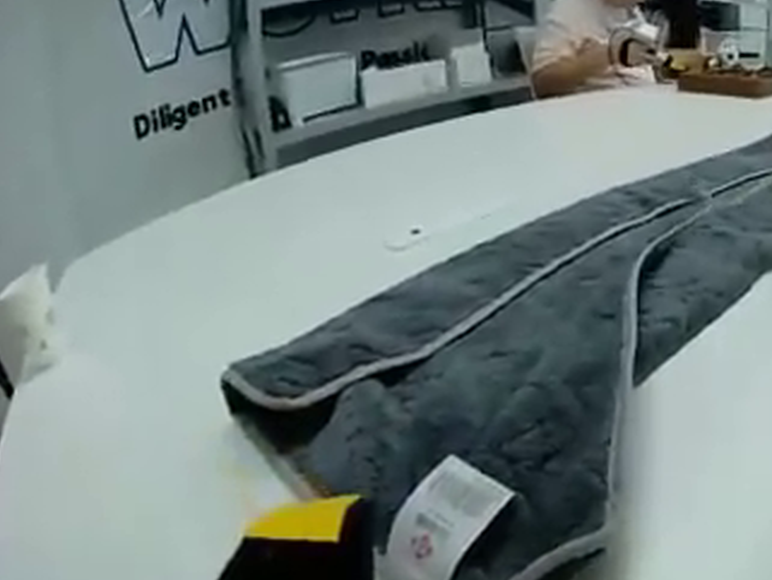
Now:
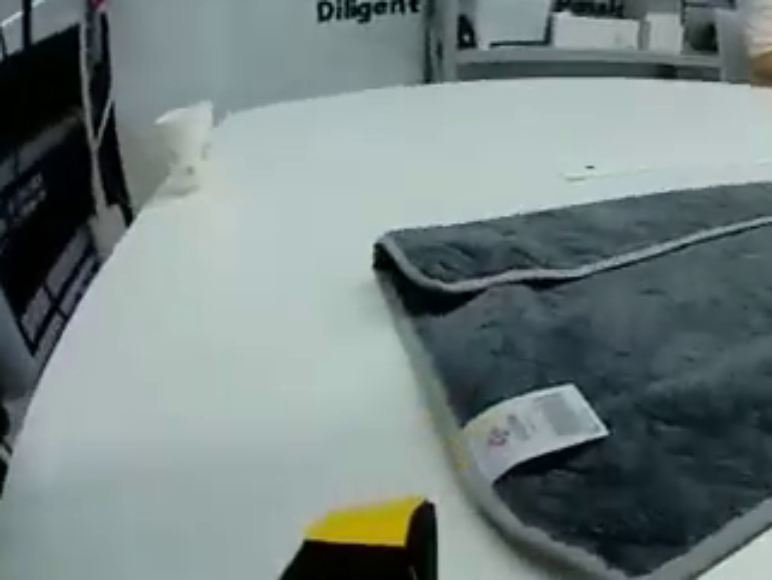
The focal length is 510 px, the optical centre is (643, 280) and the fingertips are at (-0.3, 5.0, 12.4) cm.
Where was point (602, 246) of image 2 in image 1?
[439, 319]
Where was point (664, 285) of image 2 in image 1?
[512, 340]
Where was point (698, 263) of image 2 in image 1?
[541, 305]
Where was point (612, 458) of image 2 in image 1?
[528, 513]
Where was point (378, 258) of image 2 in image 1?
[230, 398]
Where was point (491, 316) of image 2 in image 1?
[354, 423]
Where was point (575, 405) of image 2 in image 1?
[467, 476]
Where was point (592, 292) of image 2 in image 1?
[442, 371]
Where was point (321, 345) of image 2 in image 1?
[206, 504]
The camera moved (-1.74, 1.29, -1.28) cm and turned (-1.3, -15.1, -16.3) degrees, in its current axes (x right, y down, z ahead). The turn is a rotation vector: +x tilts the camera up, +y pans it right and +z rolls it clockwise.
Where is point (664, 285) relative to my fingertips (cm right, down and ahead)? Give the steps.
Same point in image 1: (512, 340)
Lens distortion: too large to triangulate
Depth by eye ≈ 30.4 cm
Right of the camera = (x − centre x) × depth ÷ focal length = (664 − 643) × 30.4 ÷ 510 = 1.3 cm
Down from the camera = (y − centre y) × depth ÷ focal length = (285 − 280) × 30.4 ÷ 510 = 0.3 cm
From the fingertips = (right, down, depth) − fingertips = (1.3, 0.3, 30.4) − (-0.3, 5.0, 12.4) = (1.6, -4.7, 18.0) cm
Would closing now pinch that exact spot? no
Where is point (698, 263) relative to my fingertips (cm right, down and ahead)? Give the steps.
Same point in image 1: (541, 305)
Lens distortion: too large to triangulate
Depth by eye ≈ 33.6 cm
Right of the camera = (x − centre x) × depth ÷ focal length = (698 − 643) × 33.6 ÷ 510 = 3.6 cm
Down from the camera = (y − centre y) × depth ÷ focal length = (263 − 280) × 33.6 ÷ 510 = -1.1 cm
From the fingertips = (right, down, depth) − fingertips = (3.6, -1.1, 33.6) − (-0.3, 5.0, 12.4) = (3.9, -6.1, 21.2) cm
Would closing now pinch that exact spot? no
